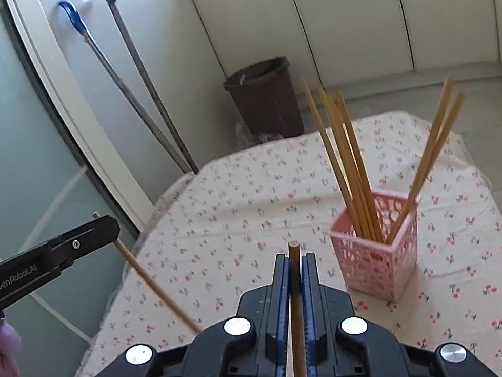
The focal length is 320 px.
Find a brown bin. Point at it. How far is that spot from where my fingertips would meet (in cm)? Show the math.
Where the fingertips would meet: at (298, 275), depth ≈ 12.9 cm
Brown bin: at (262, 92), depth ≈ 105.6 cm
Forward = object depth − fingertip depth = 105.6 − 12.9 = 92.7 cm
Right of the fingertips ≈ -11.4 cm
Down from the fingertips ≈ -36.4 cm
Straight-line distance = √(forward² + right² + down²) = √(92.7² + (-11.4)² + (-36.4)²) = 100.2 cm
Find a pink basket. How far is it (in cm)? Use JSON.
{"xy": [373, 268], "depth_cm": 30.7}
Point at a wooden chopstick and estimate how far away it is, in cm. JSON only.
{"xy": [376, 231], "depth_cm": 33.6}
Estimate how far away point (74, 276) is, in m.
0.434
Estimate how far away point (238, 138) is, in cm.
119.3
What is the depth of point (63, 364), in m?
0.342
